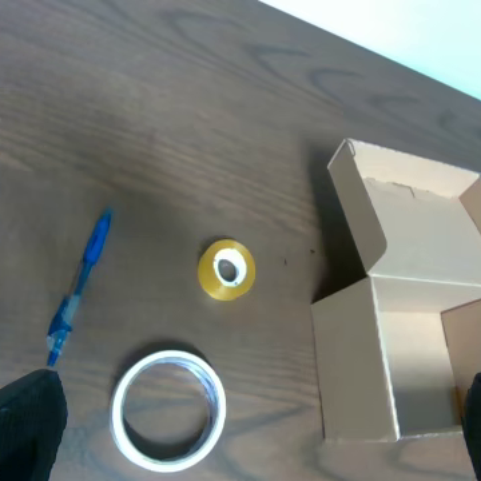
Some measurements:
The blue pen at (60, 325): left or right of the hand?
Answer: left
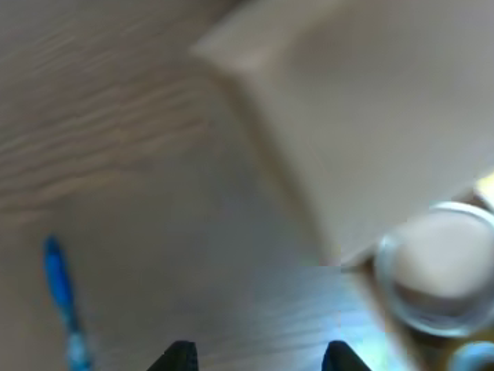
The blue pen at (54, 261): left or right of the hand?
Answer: left
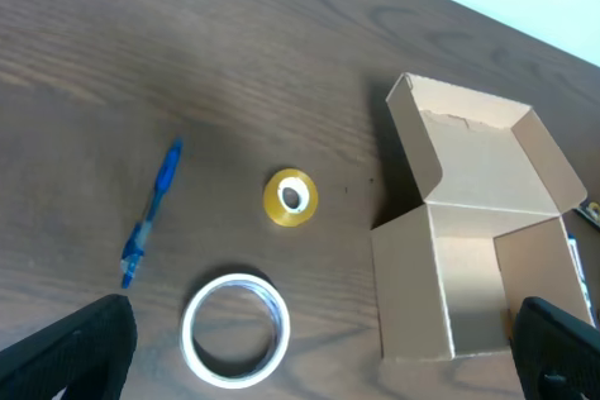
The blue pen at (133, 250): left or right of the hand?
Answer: left
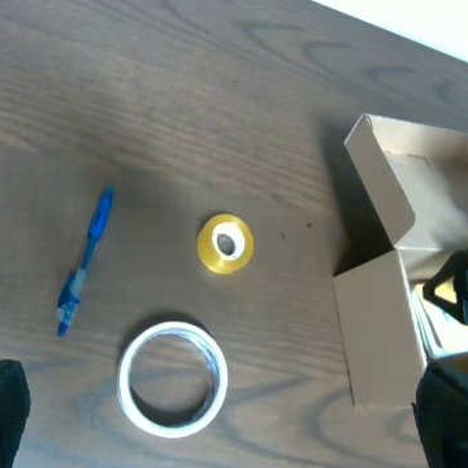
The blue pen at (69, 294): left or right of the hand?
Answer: left
